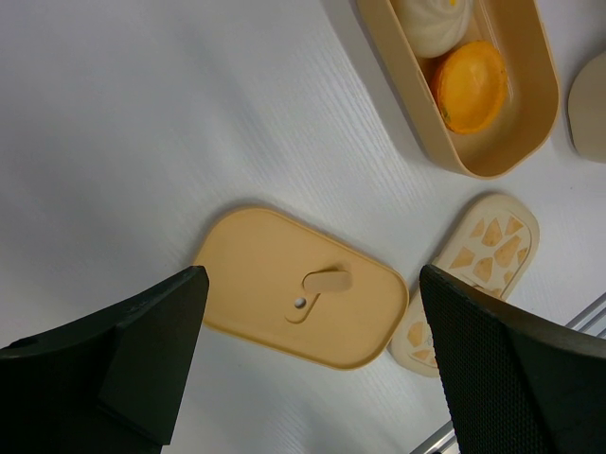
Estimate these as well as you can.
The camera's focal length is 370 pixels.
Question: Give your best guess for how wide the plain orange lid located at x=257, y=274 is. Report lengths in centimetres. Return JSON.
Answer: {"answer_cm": 10.4}

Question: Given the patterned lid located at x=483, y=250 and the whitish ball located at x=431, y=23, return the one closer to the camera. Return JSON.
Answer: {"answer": "whitish ball"}

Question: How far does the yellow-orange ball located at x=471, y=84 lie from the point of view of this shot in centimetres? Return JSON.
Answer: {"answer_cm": 26.8}

